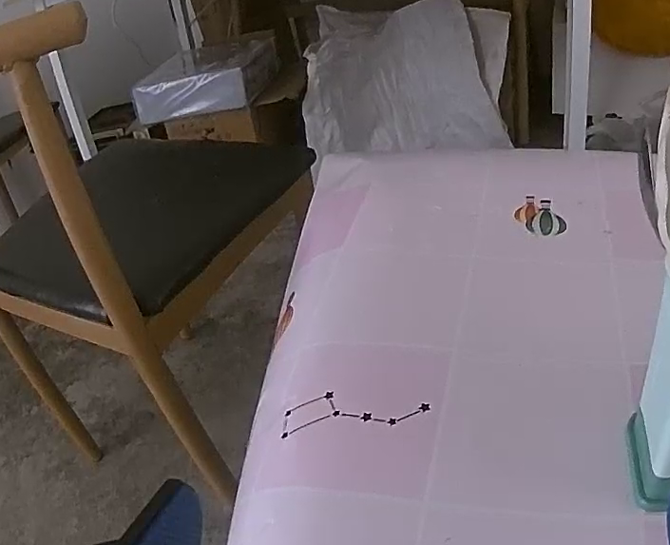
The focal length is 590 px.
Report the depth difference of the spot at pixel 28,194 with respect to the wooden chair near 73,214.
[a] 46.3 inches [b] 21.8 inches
[a] 46.3 inches
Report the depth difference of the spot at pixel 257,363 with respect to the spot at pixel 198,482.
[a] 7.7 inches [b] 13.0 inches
[a] 7.7 inches
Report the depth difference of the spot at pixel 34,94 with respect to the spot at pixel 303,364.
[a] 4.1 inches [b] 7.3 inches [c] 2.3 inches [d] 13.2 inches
[c] 2.3 inches
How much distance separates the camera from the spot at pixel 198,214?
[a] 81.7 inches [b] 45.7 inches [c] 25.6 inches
[c] 25.6 inches
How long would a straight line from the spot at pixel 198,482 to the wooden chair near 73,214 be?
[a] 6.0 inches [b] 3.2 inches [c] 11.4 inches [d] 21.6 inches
[d] 21.6 inches
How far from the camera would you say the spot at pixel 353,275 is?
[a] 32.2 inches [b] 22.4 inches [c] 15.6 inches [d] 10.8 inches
[c] 15.6 inches
